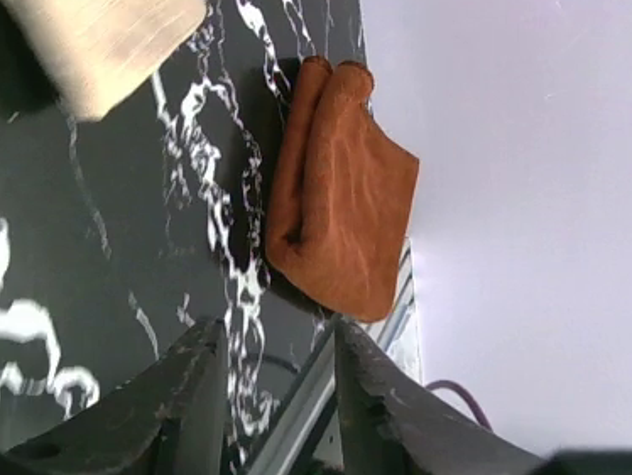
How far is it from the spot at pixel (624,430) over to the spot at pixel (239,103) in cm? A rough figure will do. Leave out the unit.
57
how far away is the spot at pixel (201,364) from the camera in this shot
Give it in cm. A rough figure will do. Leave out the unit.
11
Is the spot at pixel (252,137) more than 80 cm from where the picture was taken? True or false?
False
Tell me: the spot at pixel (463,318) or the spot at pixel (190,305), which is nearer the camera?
spot at pixel (190,305)
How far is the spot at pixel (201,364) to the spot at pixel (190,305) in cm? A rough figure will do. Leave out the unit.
22
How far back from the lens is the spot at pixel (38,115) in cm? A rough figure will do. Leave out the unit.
24
